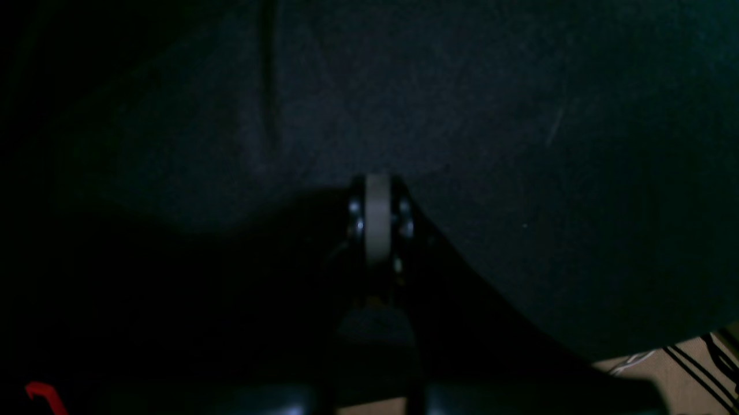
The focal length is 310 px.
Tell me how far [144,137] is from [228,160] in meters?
0.04

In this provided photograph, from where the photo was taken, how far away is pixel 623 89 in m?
0.10

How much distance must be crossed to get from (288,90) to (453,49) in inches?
2.50

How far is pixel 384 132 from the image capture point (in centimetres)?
12.2

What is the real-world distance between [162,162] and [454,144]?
13.0 cm

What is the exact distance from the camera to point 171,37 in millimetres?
124

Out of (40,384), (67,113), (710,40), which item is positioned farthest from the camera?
(40,384)

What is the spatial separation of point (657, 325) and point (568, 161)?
7.9cm

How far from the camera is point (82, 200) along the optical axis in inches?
6.27

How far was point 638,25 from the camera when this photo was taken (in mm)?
99

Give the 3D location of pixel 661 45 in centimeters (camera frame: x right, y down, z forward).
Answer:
(9.3, -5.4, 10.0)

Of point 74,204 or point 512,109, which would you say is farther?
point 74,204

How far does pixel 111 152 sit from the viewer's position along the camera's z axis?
5.79 inches

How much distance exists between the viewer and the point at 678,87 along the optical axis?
4.03 inches

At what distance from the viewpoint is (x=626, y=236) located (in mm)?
119

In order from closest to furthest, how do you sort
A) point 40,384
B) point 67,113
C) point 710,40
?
1. point 710,40
2. point 67,113
3. point 40,384

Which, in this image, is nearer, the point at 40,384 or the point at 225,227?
the point at 225,227

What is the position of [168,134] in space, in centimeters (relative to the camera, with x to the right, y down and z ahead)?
(-9.2, -3.4, 13.8)

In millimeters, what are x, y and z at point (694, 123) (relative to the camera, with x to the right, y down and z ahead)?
(108, -30, 104)

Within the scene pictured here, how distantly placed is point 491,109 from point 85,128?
0.594 ft

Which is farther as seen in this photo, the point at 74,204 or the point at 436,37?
the point at 74,204

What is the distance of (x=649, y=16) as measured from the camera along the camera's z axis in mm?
98

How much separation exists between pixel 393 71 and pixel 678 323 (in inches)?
5.89
